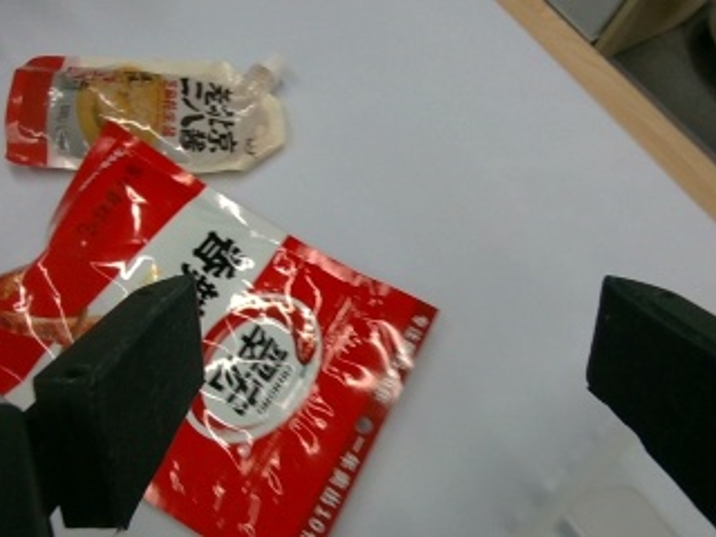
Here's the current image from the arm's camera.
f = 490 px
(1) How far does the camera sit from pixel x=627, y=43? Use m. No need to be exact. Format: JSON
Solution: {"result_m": 1.51}
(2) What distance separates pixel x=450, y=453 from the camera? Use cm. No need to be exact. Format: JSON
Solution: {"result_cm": 26}
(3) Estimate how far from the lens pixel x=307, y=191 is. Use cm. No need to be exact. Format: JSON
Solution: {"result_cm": 32}
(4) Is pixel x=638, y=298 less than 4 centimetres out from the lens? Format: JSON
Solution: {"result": false}
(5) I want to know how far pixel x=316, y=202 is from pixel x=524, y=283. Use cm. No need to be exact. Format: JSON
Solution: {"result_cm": 15}
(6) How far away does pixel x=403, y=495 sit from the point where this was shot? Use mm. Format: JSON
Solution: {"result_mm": 246}
